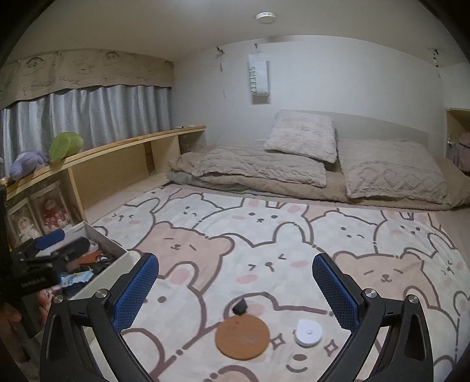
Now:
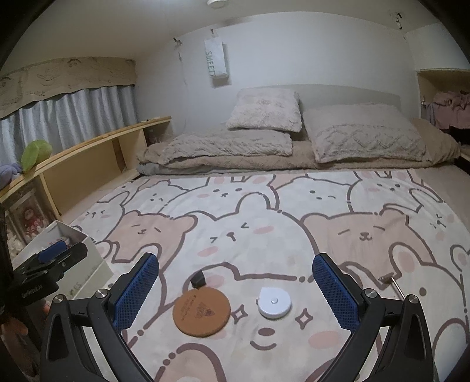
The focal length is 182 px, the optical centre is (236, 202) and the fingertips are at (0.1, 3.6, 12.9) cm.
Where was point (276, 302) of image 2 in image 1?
[311, 333]
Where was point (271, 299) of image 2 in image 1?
[307, 330]
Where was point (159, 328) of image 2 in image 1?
[200, 350]
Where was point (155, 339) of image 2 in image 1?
[196, 360]
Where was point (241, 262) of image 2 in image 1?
[280, 293]
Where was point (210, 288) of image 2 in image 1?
[251, 316]
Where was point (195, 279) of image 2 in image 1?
[238, 307]
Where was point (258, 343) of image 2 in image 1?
[293, 366]
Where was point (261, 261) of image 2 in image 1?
[297, 294]
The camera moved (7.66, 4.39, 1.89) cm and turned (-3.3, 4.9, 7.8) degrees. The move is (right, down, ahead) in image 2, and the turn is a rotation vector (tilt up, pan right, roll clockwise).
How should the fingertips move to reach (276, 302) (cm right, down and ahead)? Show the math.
Same point in image 1: (311, 333)
Lens distortion: too large to triangulate
Depth by eye ~ 23.8 cm
Right of the camera ~ 6.0 cm
Down from the camera ~ 15.0 cm
From the fingertips = (right, down, depth) - fingertips = (6.0, 15.0, 23.8) - (0.1, 3.6, 12.9) = (5.9, 11.4, 10.9) cm
Between the fingers? no
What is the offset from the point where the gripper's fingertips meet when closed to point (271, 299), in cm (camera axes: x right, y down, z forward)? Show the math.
Same point in image 1: (307, 330)
Lens distortion: too large to triangulate
Depth by eye ~ 24.4 cm
Right of the camera ~ 5.3 cm
Down from the camera ~ 14.7 cm
From the fingertips = (right, down, depth) - fingertips = (5.3, 14.7, 24.4) - (0.1, 3.6, 12.9) = (5.2, 11.1, 11.5) cm
Between the fingers? no
